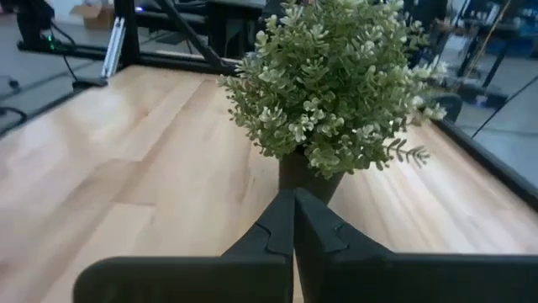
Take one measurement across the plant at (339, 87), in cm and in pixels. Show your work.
Actual span ≈ 14.0 cm
Endpoints: (244, 128), (408, 58)
Span in the image = √((408 - 244)² + (128 - 58)²) = 178 px
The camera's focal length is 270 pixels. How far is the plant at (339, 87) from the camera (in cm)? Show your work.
Distance = focal length · actual span / span in the image = 270 · 14.0 / 178 = 21.2 cm
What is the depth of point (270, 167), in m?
0.381
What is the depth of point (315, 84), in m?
0.217
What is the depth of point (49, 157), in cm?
34.1
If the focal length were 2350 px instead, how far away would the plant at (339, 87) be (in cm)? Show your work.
Distance = focal length · actual span / span in the image = 2350 · 14.0 / 178 = 184.8 cm
